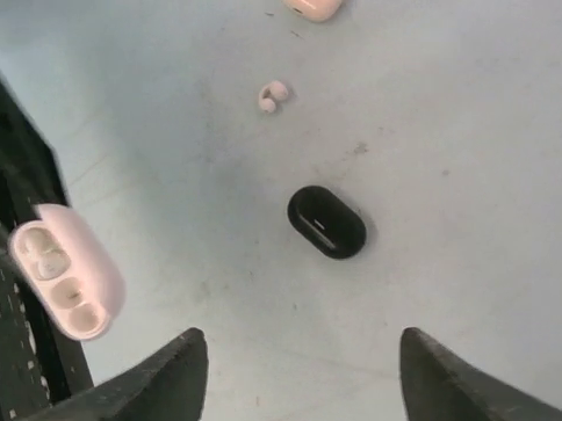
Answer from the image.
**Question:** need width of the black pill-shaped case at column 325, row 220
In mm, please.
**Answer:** Roughly 39 mm

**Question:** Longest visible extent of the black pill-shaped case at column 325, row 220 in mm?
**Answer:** Roughly 67 mm

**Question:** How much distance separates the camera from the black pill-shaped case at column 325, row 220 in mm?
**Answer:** Roughly 376 mm

